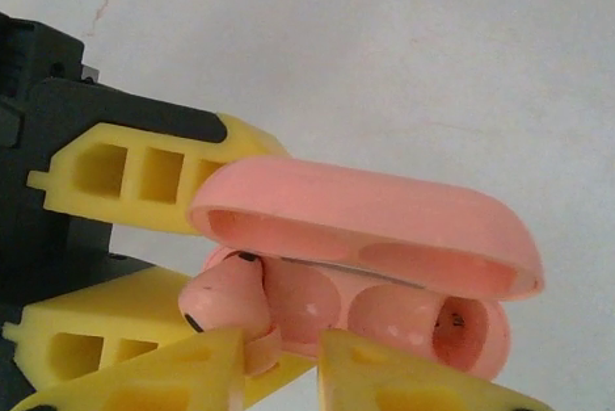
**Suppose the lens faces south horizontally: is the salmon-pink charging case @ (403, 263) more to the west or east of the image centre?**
west

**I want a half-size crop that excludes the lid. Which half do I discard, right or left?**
right

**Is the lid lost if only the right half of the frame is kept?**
no

